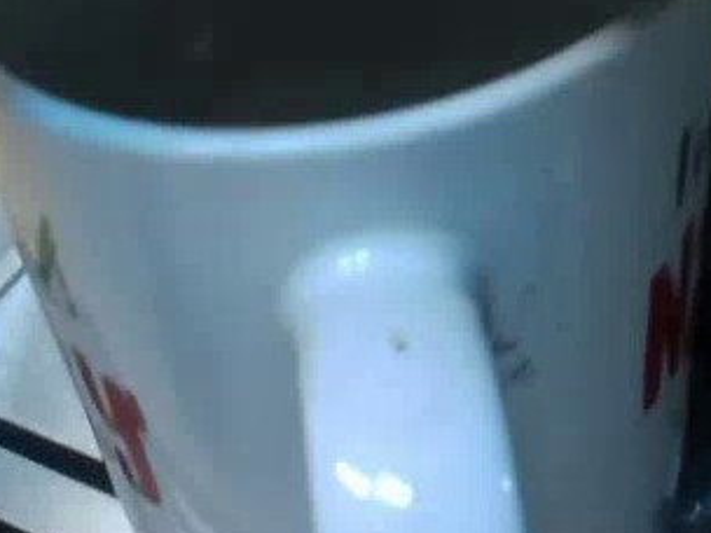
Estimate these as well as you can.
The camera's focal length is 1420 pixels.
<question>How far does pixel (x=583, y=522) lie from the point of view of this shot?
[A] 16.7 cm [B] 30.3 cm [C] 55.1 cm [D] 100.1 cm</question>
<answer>A</answer>
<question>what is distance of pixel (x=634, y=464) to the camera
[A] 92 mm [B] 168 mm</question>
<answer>B</answer>
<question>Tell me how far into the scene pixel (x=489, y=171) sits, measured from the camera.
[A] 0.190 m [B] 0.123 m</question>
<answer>B</answer>
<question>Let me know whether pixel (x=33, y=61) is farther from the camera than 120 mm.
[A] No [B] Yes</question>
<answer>B</answer>
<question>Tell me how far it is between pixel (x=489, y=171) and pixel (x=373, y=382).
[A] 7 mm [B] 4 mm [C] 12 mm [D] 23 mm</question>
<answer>D</answer>
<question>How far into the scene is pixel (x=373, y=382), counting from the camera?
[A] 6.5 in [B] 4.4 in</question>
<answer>B</answer>
